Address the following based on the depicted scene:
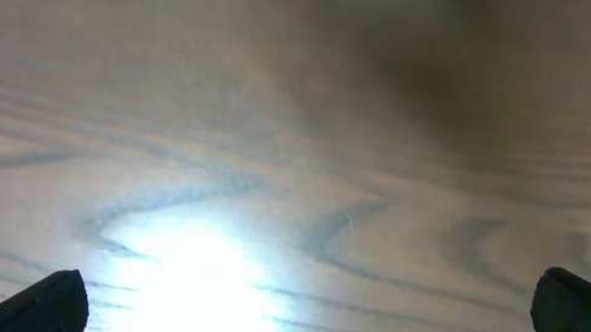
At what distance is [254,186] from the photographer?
24.9 centimetres

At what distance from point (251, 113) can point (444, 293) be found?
0.167 metres

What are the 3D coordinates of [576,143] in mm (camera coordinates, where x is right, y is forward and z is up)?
(183, 248, 14)

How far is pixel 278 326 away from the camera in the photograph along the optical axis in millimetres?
252

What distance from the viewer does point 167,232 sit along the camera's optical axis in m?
0.250

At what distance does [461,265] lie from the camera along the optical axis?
0.250 m

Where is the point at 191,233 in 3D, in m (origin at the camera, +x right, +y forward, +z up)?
(-0.064, 0.250, -0.042)

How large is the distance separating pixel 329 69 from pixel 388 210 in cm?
9.6

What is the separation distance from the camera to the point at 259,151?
0.815ft

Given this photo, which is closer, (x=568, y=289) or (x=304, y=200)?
(x=568, y=289)

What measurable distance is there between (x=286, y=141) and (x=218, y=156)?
4.2 centimetres

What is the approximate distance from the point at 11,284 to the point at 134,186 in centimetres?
9.6

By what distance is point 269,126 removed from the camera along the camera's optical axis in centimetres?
24.8

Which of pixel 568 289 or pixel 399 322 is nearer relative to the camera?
pixel 568 289

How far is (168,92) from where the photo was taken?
24.7 centimetres

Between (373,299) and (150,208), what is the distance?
150 mm

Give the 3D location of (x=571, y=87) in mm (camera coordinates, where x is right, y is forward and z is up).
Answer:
(180, 247, 51)

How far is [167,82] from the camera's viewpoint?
0.247 m

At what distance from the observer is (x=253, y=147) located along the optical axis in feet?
0.814

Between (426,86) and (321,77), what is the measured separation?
6.6 cm

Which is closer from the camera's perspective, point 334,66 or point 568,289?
point 568,289
